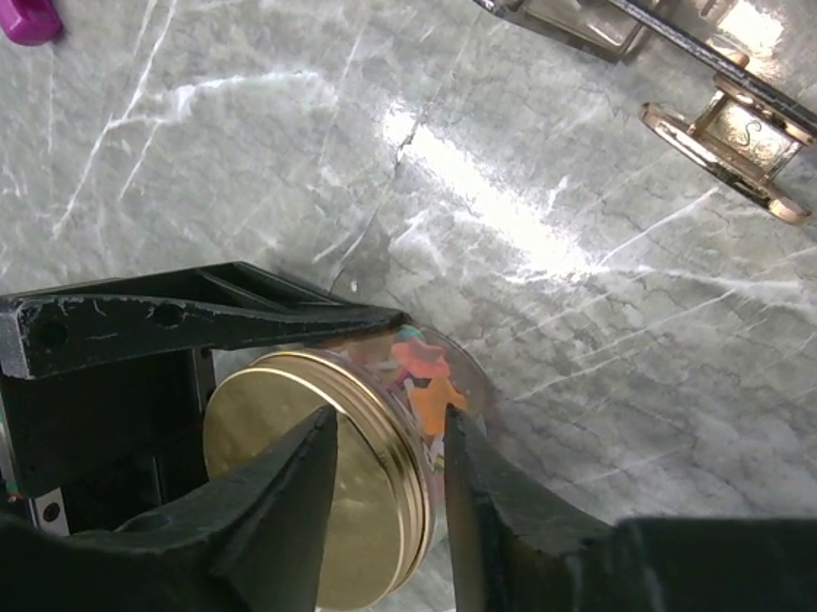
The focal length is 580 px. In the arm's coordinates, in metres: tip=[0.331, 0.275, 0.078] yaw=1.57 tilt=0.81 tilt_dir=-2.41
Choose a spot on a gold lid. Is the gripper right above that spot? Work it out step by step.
Gold lid: at (379, 533)
Where the gripper would land: (398, 412)
Offset right in the image: about -0.001 m
Offset up in the image: about -0.034 m
Image right, in the arm's axes = (cos(yaw), sin(yaw)) = (cos(1.57), sin(1.57)) = (0.001, 1.000)
Image up, in the arm's axes = (-sin(yaw), cos(yaw)) = (-1.000, 0.001)
Move = offset right * image right + offset up * image up = -0.001 * (0.001, 1.000) + (-0.034) * (-1.000, 0.001) = (0.034, -0.001) m
Goal = tip + move = (0.331, 0.275) + (0.034, -0.001) = (0.365, 0.274) m
Length of the move = sqrt(0.034^2 + (-0.001)^2) = 0.034 m
Lined up (within 0.02 m)? 0.034 >= 0.02, so no
